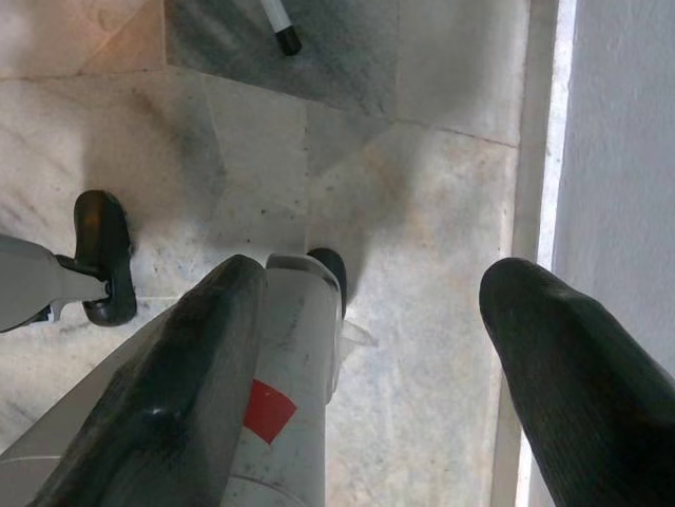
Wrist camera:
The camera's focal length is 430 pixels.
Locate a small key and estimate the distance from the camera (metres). I can't see the small key here.
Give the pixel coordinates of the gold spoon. I can't spot any gold spoon.
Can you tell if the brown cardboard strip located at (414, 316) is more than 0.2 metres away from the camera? I can't spot any brown cardboard strip.
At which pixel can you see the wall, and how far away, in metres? (622, 158), 0.379 metres
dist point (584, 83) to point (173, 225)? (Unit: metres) I'd say 0.544 metres.
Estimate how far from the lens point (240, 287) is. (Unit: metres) Estimated at 0.082 metres.
